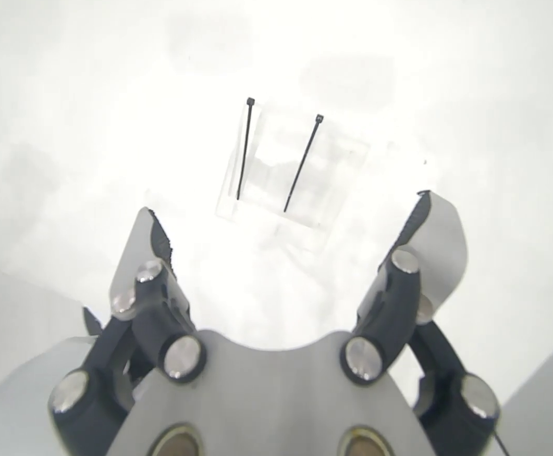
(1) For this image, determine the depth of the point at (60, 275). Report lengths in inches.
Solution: approximately 12 in
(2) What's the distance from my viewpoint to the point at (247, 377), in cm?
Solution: approximately 6 cm
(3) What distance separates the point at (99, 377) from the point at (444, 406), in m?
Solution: approximately 0.10 m
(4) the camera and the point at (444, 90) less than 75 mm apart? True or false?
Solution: false
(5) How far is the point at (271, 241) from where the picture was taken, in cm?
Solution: approximately 24 cm
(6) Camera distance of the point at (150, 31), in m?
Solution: approximately 0.18 m
